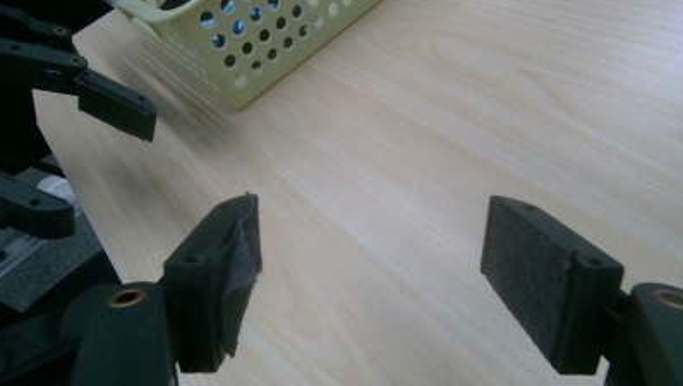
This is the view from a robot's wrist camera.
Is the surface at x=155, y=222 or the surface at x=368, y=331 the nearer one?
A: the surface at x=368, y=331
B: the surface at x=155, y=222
A: the surface at x=368, y=331
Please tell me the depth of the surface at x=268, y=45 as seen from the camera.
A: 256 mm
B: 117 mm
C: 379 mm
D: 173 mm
A: 256 mm
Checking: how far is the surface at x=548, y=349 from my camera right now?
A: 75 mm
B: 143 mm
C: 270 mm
A: 75 mm
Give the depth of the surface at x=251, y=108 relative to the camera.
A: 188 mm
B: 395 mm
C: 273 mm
C: 273 mm
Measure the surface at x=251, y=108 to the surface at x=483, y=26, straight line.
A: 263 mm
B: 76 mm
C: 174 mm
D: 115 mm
C: 174 mm
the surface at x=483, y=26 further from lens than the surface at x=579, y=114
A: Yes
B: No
A: Yes
